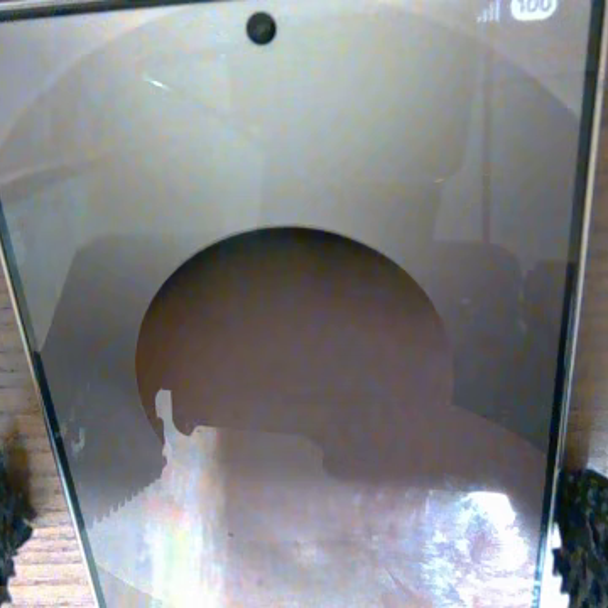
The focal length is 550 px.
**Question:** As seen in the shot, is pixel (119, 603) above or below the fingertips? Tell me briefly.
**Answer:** Pixel (119, 603) appears below the fingertips in the shot.

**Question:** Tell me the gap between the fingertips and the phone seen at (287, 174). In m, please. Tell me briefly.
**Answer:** The gap from the gripper tips to the phone seen at (287, 174) is around 0.057 meters.

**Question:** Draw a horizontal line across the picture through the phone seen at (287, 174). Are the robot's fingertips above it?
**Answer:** No.

